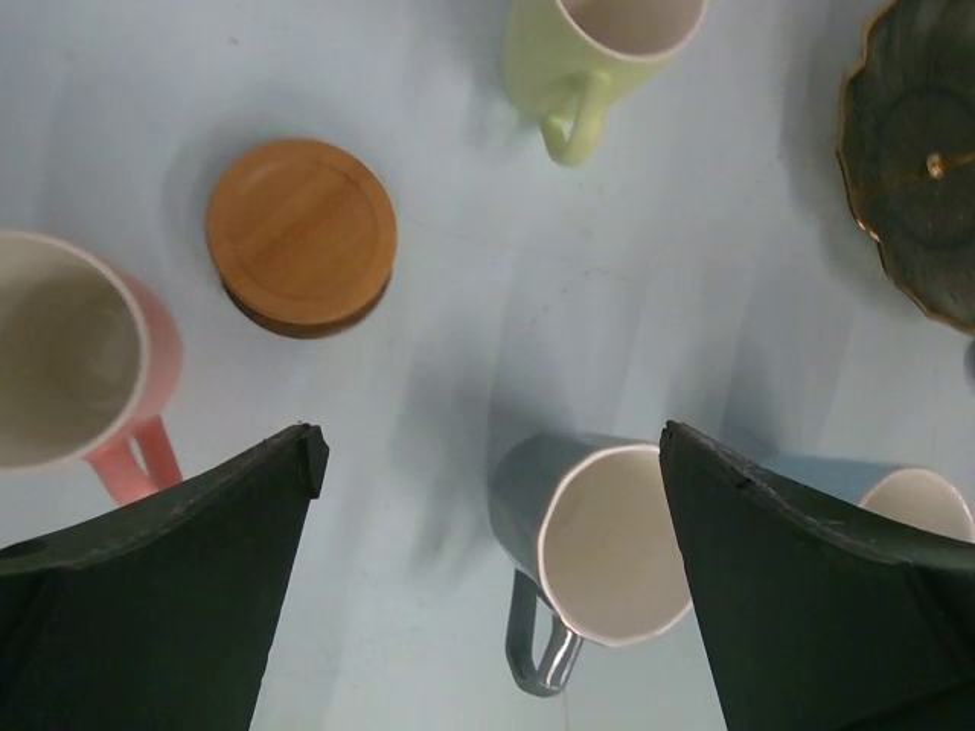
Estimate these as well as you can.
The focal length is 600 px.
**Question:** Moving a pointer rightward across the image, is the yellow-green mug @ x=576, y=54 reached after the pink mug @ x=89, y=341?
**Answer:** Yes

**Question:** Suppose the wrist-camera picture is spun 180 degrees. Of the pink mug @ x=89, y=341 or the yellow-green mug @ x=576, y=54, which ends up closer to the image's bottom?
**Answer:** The yellow-green mug

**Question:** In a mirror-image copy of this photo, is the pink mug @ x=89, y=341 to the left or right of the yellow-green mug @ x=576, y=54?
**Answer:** Right

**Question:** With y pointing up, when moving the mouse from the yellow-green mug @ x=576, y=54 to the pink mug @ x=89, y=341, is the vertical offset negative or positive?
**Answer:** Negative

